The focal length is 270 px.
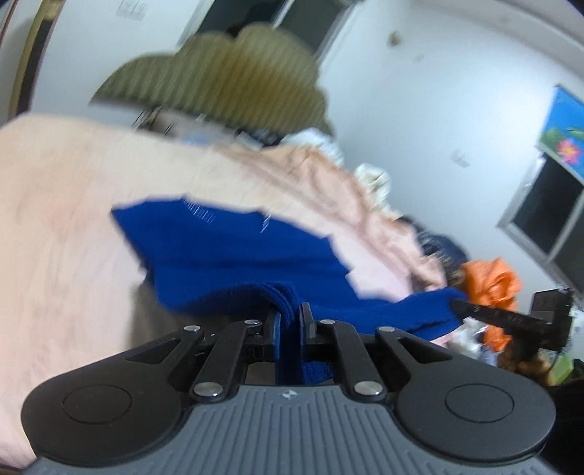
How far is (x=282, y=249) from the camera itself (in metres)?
0.544

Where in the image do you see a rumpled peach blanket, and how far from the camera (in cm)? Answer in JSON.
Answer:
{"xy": [329, 183], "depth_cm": 106.3}

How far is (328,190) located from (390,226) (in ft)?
0.903

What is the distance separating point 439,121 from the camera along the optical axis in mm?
1965

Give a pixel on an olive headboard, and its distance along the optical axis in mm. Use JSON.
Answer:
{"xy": [226, 73], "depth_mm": 1452}

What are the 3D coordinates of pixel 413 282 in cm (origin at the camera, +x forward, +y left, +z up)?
(76.0, -38.1, -12.4)

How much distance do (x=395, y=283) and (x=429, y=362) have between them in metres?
0.673

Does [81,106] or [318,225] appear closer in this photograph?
[318,225]

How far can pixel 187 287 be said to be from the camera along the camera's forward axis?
339 mm

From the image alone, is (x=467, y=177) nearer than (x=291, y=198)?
No

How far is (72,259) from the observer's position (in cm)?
26.6

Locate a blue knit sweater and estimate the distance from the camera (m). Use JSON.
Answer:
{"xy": [234, 252], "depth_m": 0.454}

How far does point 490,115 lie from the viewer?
164.6 centimetres

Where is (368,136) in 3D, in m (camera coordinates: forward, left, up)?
(2.419, -0.771, 1.022)

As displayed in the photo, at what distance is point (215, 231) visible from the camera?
1.589 feet

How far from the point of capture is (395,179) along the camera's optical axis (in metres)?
2.292

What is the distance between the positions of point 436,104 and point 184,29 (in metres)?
2.098

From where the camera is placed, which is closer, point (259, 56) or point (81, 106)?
point (81, 106)

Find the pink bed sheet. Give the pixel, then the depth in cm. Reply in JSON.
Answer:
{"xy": [55, 219], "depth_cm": 29.3}

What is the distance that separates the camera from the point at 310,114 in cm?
212.1

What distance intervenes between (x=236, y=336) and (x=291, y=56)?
2051 mm
